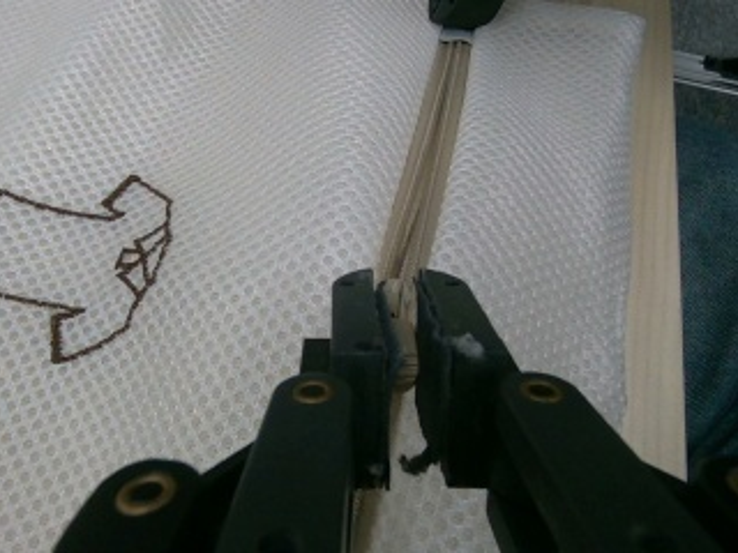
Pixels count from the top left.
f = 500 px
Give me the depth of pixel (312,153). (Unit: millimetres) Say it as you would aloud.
One hundred seventy-three millimetres
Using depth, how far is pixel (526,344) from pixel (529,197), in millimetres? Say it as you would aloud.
Fifty millimetres
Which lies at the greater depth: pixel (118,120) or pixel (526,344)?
Pixel (118,120)
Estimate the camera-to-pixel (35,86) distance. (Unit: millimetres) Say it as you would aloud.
One hundred seventy-five millimetres
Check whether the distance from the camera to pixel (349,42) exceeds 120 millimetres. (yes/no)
Yes
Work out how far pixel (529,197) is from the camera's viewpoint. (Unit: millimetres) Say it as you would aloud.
One hundred sixty-five millimetres
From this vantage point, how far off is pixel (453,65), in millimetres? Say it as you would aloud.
One hundred ninety-one millimetres
